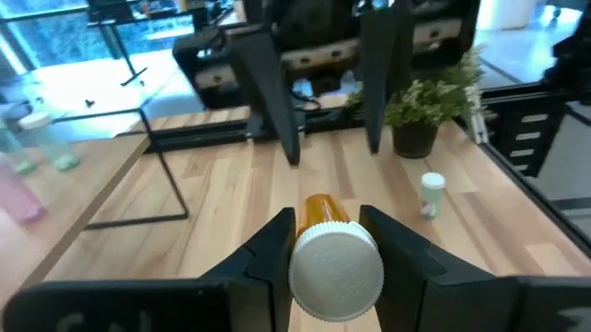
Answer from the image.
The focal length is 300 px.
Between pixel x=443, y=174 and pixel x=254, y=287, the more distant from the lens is pixel x=443, y=174.
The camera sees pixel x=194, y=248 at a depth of 41.1 cm.
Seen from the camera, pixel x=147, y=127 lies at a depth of 38.3 cm.
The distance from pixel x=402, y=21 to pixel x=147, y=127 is 33.5 cm.
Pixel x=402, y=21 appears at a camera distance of 16.3 cm.
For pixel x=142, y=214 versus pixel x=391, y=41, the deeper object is pixel x=142, y=214.
